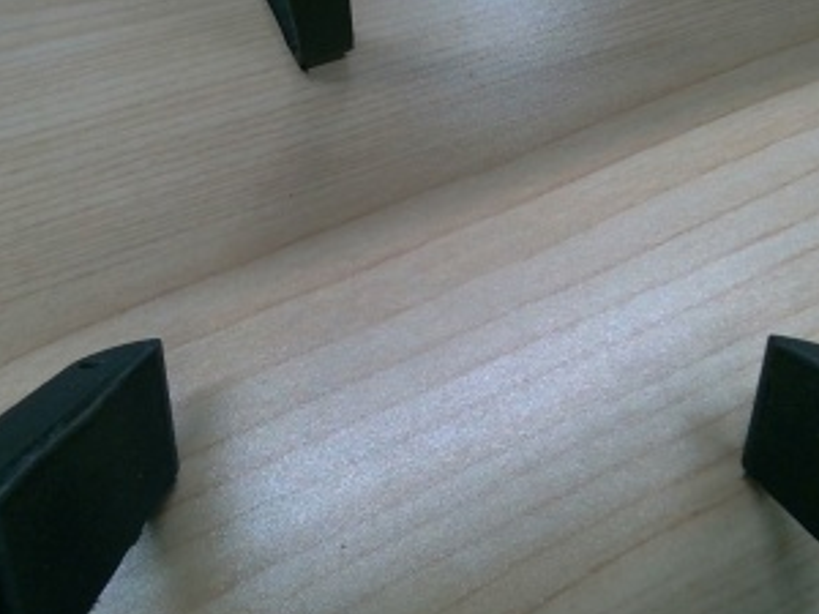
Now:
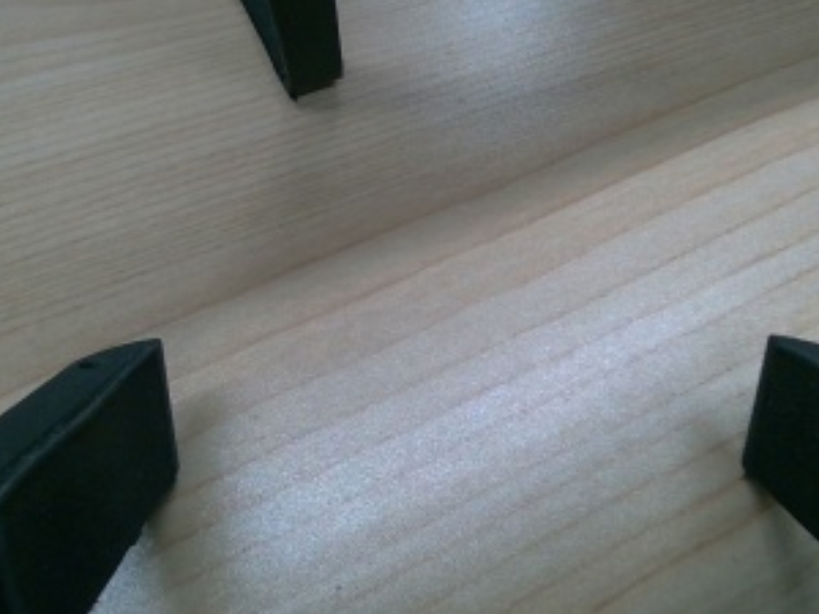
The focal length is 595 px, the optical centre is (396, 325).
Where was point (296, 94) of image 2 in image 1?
[306, 65]
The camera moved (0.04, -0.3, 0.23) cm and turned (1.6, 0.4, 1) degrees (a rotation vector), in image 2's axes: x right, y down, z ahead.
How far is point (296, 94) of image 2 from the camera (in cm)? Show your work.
Same point in image 1: (306, 65)
Lens distortion: small
With the camera's turn undone = (306, 65) rotated by (-1.6, -0.4, -1) degrees = (298, 86)
Shift in y = 86 − 94 = -8 px, too small to triangulate
Estimated depth ≈ 15.9 cm
